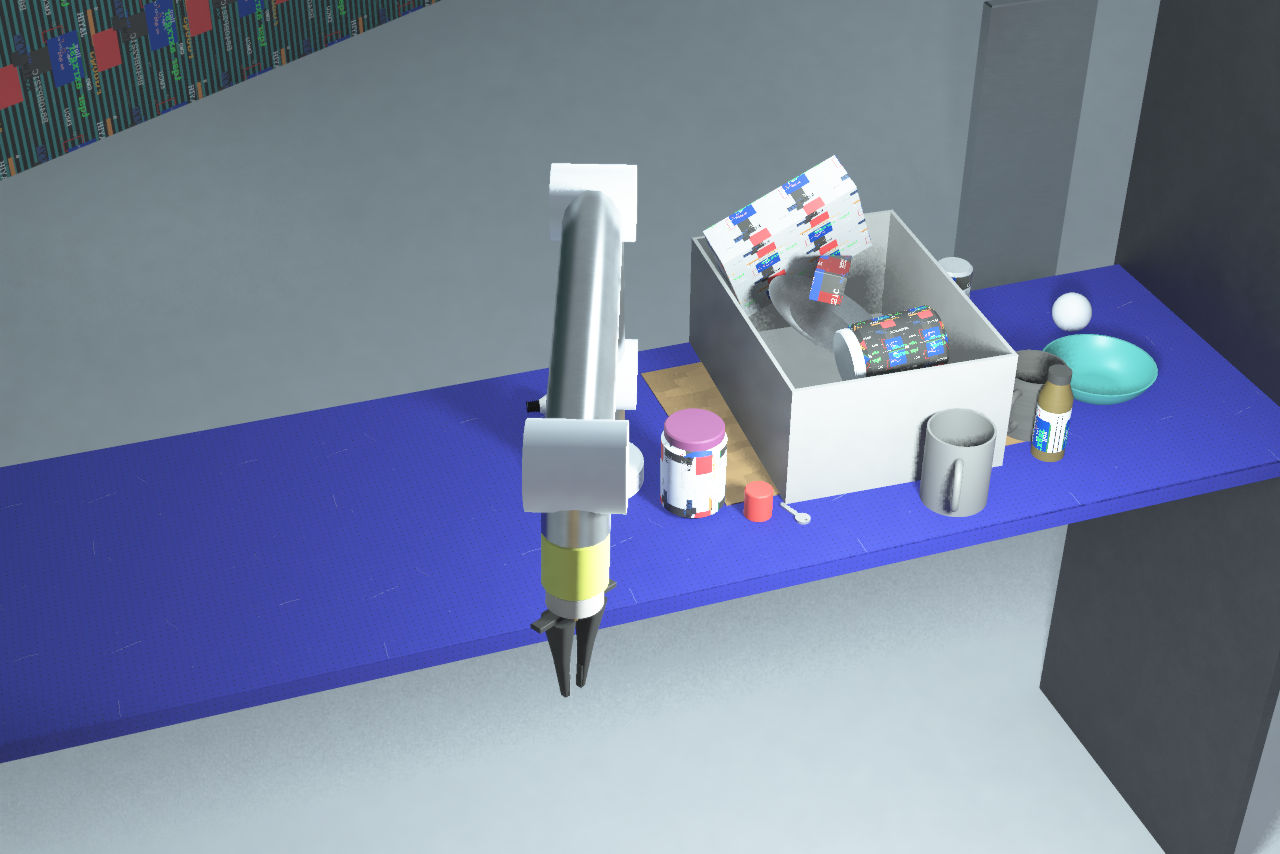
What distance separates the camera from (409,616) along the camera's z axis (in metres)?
2.113

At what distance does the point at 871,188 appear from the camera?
493.5 centimetres

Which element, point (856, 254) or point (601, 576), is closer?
point (601, 576)

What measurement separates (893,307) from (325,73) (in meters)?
3.330

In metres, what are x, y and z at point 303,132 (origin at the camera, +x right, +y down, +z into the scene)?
(-0.963, -0.843, 5.203)

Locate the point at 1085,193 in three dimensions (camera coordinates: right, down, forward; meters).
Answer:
(1.205, -0.632, 4.917)

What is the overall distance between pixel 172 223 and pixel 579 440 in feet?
11.027

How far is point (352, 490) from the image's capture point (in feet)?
7.590

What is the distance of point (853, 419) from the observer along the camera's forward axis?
224.9cm

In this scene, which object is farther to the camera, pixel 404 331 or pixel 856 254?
pixel 404 331

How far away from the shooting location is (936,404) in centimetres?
227.4

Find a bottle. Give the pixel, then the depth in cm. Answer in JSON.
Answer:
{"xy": [1053, 415], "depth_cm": 233.0}

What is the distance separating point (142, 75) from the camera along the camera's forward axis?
5188mm

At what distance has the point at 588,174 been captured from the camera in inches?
79.10

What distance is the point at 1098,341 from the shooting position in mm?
2553

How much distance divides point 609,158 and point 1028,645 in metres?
2.185

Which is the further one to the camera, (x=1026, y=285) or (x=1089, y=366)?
(x=1026, y=285)

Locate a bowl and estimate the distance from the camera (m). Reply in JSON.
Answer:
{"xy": [1104, 368], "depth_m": 2.544}

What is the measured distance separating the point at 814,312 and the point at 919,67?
3.363m
